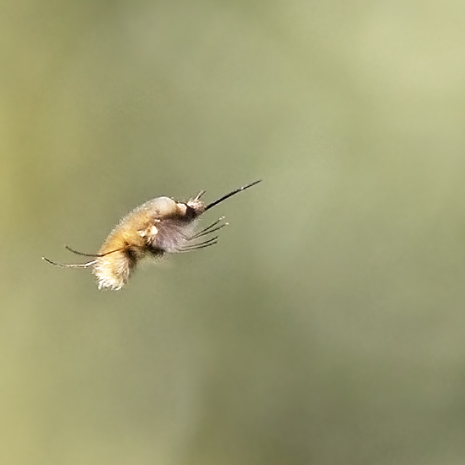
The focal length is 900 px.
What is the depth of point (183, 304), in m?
0.12
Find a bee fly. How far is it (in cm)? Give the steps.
Pixel: (151, 237)
Edges: (52, 265), (260, 182)
Size in pixels = √((260 − 52)² + (265 − 182)²) = 224 px
Physical size ≈ 2.2 cm
Depth = focal length × physical size / size in pixels = 900 × 2.2 / 224 = 8.8 cm
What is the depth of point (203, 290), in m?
0.12
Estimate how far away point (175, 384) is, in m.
0.12
